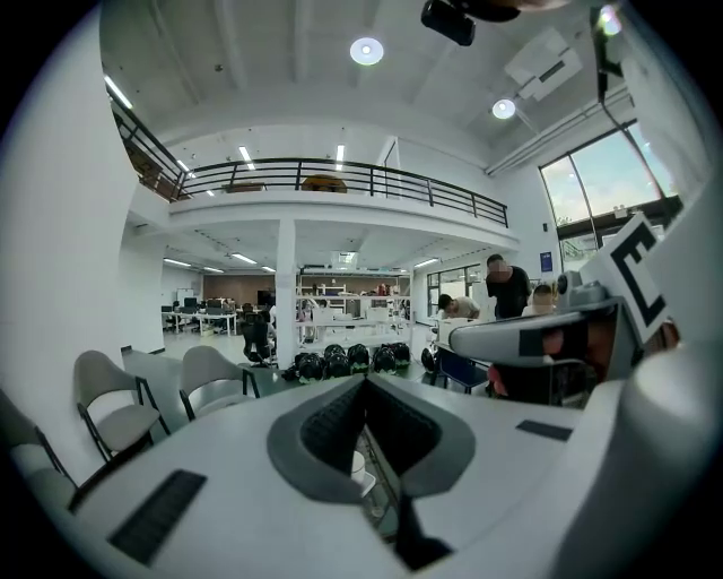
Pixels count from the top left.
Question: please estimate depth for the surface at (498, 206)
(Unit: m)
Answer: Approximately 3.687 metres.

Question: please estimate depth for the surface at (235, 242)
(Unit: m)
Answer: Approximately 3.778 metres.

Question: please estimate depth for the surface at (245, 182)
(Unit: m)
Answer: Approximately 2.643 metres.

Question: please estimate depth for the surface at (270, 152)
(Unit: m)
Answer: Approximately 4.287 metres.

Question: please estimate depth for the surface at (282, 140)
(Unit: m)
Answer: Approximately 3.941 metres.

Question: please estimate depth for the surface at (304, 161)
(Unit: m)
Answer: Approximately 2.669 metres.

